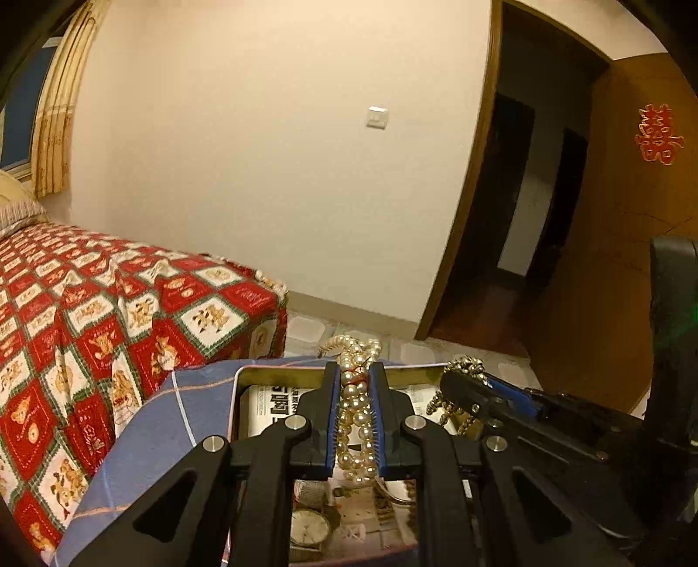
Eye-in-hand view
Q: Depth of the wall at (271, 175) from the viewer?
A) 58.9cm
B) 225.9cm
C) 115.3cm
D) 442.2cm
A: C) 115.3cm
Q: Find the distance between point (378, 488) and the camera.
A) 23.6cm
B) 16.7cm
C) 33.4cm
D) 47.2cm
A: B) 16.7cm
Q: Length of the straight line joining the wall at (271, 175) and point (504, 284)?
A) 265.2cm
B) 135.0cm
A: A) 265.2cm
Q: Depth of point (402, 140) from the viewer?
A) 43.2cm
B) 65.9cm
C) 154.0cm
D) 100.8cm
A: D) 100.8cm
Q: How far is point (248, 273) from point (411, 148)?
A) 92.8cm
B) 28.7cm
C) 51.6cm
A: A) 92.8cm
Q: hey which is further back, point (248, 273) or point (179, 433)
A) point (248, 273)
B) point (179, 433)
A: A) point (248, 273)
